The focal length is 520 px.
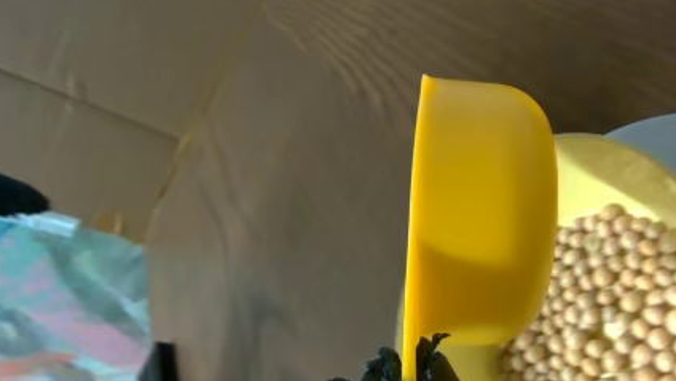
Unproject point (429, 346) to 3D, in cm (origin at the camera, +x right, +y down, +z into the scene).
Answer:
(1.6, 2.8, 8.9)

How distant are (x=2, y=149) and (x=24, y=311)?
31.3cm

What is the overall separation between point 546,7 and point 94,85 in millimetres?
724

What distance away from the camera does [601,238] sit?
0.584 feet

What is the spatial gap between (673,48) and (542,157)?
181 mm

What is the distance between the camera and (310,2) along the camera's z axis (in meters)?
0.652

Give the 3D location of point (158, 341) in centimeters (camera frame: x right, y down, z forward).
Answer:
(-21.8, 18.6, 65.1)

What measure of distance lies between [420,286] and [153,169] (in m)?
0.892

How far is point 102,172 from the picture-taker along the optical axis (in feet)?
2.962

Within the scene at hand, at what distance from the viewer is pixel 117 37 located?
2.669ft

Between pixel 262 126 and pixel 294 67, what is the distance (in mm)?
81

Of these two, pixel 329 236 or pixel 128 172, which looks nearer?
pixel 329 236

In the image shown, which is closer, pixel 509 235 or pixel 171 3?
pixel 509 235

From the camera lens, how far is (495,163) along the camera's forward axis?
0.333ft

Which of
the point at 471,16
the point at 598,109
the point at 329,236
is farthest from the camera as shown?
the point at 329,236

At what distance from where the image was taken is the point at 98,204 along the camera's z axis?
36.52 inches

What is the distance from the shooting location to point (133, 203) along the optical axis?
3.097 ft

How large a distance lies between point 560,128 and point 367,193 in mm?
170

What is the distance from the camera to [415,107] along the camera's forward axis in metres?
0.390

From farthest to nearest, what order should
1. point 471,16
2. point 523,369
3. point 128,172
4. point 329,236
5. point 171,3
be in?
point 128,172 > point 171,3 > point 329,236 > point 471,16 > point 523,369

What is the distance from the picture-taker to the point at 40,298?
3.190 feet

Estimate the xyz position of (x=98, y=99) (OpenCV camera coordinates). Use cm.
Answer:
(-36.8, -14.0, 84.7)
